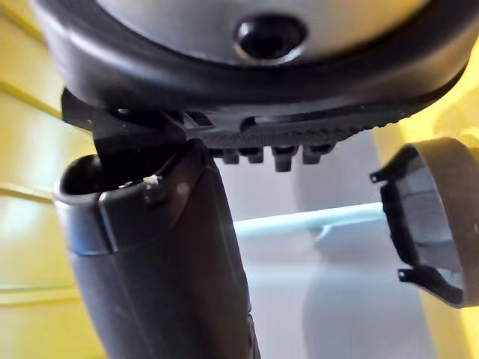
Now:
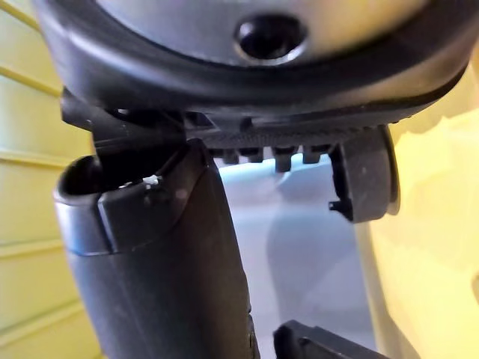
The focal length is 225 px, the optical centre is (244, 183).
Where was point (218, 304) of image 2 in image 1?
on the gripper
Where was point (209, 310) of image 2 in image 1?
on the gripper
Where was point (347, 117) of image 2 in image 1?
on the gripper
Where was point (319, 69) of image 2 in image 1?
on the gripper
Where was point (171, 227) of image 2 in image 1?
on the gripper
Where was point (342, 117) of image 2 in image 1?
on the gripper
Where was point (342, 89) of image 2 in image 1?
on the gripper
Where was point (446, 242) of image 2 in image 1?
out of view
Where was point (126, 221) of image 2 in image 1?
on the gripper
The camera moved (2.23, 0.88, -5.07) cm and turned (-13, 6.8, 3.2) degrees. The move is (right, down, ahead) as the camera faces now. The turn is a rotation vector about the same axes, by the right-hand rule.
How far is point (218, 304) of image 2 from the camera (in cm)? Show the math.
Match in image 1: it moves with the camera, so can't triangulate
Depth ≈ 6.5 cm
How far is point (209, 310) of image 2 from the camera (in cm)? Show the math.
Match in image 1: it moves with the camera, so can't triangulate
Depth ≈ 6.3 cm
